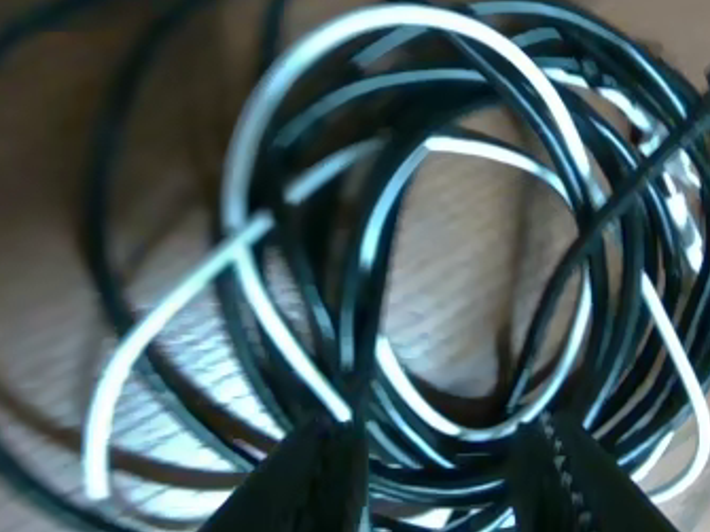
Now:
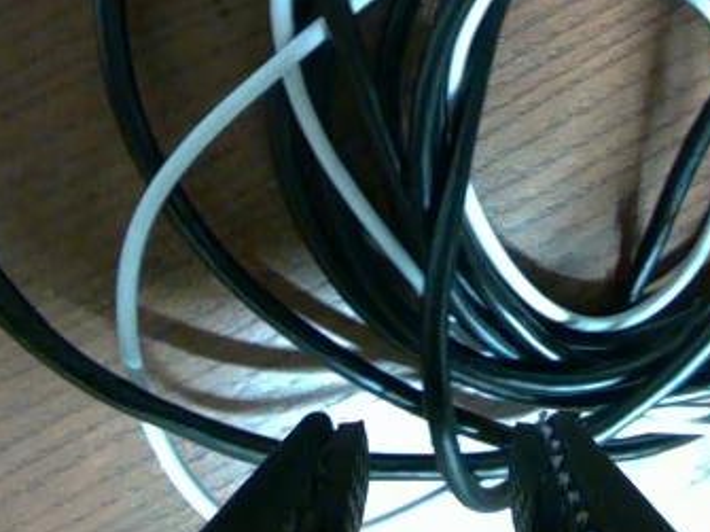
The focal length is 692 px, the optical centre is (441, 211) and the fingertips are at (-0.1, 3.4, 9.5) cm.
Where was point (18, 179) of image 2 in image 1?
out of view
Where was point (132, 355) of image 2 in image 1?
[98, 488]
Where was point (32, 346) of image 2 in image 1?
[8, 483]
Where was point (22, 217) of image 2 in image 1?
[0, 373]
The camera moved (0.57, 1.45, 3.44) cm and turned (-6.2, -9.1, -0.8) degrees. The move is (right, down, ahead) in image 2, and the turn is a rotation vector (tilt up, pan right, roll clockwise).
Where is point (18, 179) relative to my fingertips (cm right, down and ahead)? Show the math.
In image 1: out of view, so can't triangulate
Estimated depth ~ 11.4 cm
Right of the camera = (x - centre x) * depth / focal length = (18 - 441) * 11.4 / 692 = -7.0 cm
Down from the camera = (y - centre y) * depth / focal length = (179 - 211) * 11.4 / 692 = -0.5 cm
Offset = (right, down, depth) - fingertips = (-7.0, -0.5, 11.4) - (-0.1, 3.4, 9.5) = (-6.9, -3.9, 1.9) cm
Between the fingers? no
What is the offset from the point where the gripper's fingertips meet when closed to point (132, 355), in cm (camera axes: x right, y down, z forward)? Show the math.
In image 1: (98, 488)
Lens distortion: small
With the camera's turn undone = (98, 488) rotated by (6.2, 9.1, 0.8) degrees = (232, 387)
Parallax in x = 232 - 132 = 100 px
Pixels from centre = 232 - 441 = -209 px
Depth = (focal length * move right - pixels from centre * move ahead) / parallax = (692 * 0.57 - (-209) * 3.44) / 100 = (394.44 - (-718.96)) / 100 = 1113.4 / 100 = 11.1 cm
Right of the camera = (x - centre x) * depth / focal length = (132 - 441) * 11.1 / 692 = -5.0 cm
Down from the camera = (y - centre y) * depth / focal length = (355 - 211) * 11.1 / 692 = 2.3 cm
Offset = (right, down, depth) - fingertips = (-5.0, 2.3, 11.1) - (-0.1, 3.4, 9.5) = (-4.9, -1.1, 1.6) cm
Between the fingers? no
